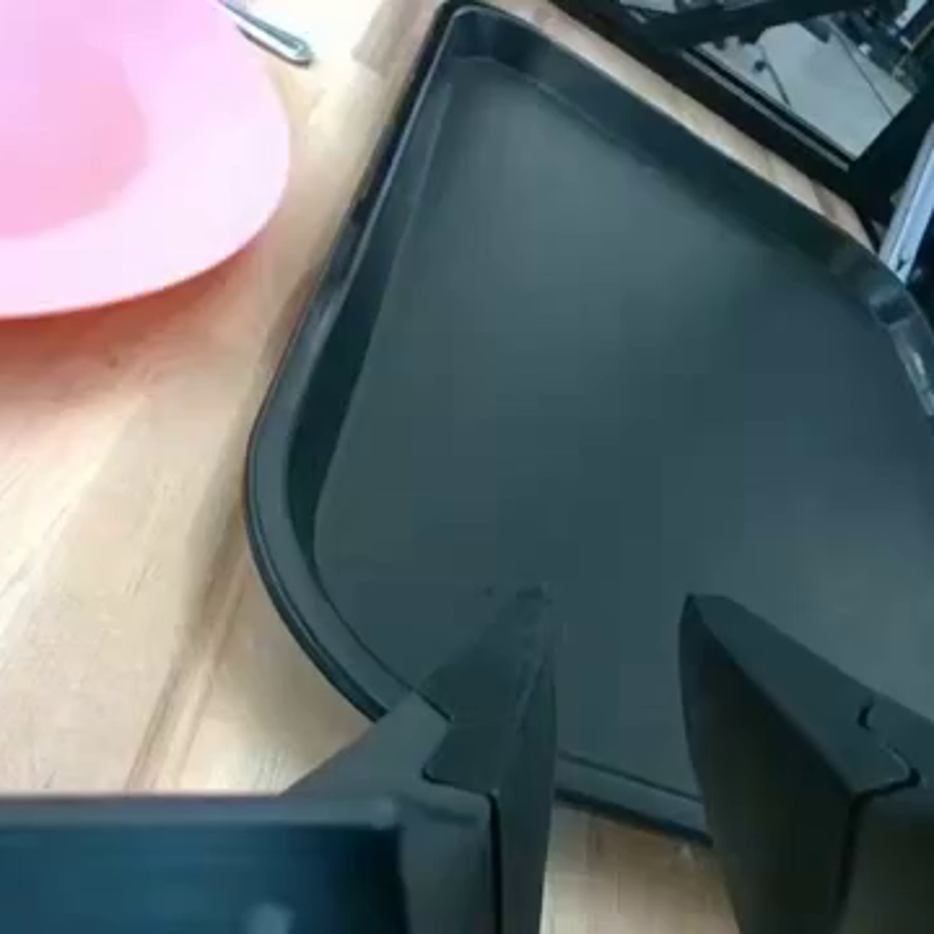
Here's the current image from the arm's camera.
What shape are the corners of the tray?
The corners of the tray are rounded.

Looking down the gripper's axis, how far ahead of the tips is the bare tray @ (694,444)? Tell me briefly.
169 mm.

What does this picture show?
A gripper's two dark jaws are over an empty dark tray on a light wooden table, with a pink dish-like object partly in view at the left.

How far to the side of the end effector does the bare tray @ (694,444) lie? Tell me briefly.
Best guess: 39 mm to the right.

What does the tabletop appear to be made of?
Wood

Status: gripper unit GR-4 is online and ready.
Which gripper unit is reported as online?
GR-4

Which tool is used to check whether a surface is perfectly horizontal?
A spirit level

